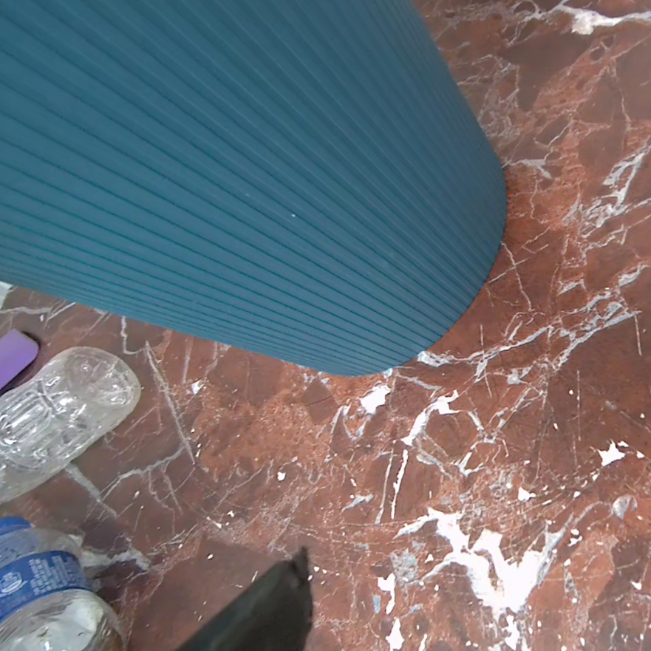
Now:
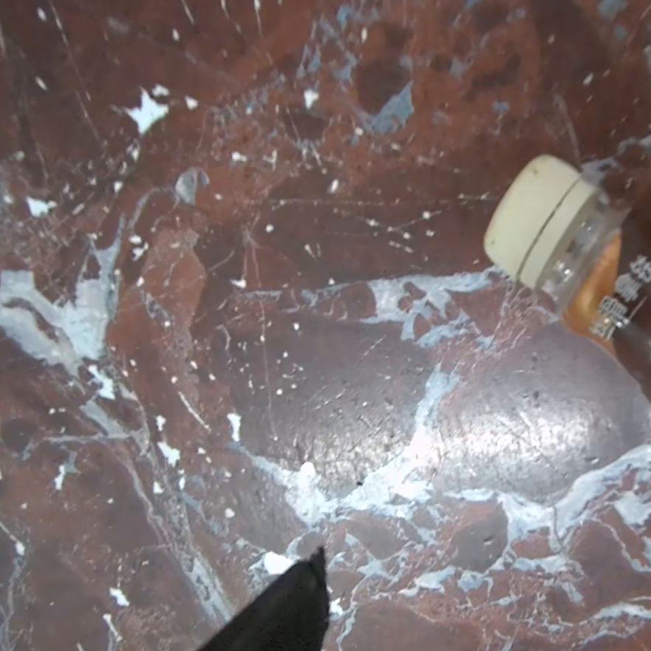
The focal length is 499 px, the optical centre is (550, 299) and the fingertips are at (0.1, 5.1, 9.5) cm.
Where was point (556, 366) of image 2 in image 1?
out of view
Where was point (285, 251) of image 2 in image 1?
out of view
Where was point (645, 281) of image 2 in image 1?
out of view
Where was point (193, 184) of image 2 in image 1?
[625, 505]
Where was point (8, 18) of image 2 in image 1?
[553, 391]
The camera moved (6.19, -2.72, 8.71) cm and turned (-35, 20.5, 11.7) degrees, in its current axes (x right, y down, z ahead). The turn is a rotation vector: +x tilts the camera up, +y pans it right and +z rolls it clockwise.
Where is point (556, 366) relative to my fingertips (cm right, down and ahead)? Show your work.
Match in image 1: out of view, so can't triangulate
Estimated depth ~ 16.8 cm
Right of the camera ~ 0.2 cm
Down from the camera ~ 2.1 cm
From the fingertips = (right, down, depth) - fingertips = (0.2, 2.1, 16.8) - (0.1, 5.1, 9.5) = (0.1, -3.0, 7.3) cm
Between the fingers? no
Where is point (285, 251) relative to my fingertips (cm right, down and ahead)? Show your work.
Match in image 1: out of view, so can't triangulate
Estimated depth ~ 16.3 cm
Right of the camera = (x - centre x) * depth / focal length = (285 - 550) * 16.3 / 499 = -8.7 cm
Down from the camera = (y - centre y) * depth / focal length = (251 - 299) * 16.3 / 499 = -1.6 cm
From the fingertips = (right, down, depth) - fingertips = (-8.7, -1.6, 16.3) - (0.1, 5.1, 9.5) = (-8.8, -6.7, 6.8) cm
Between the fingers? no
